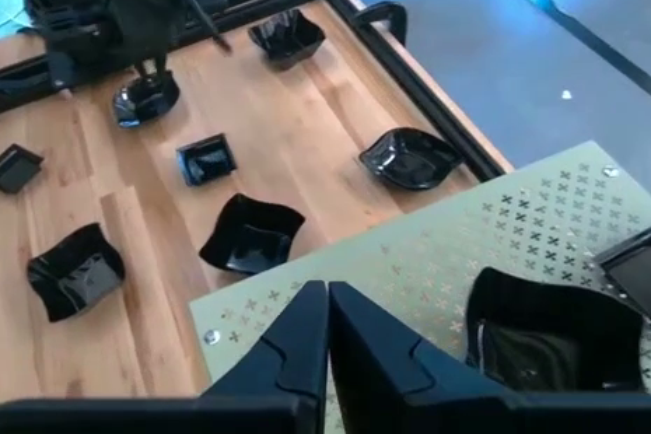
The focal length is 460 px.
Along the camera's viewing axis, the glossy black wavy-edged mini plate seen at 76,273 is 47.9 centimetres out.
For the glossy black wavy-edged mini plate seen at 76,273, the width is 8.4 centimetres.
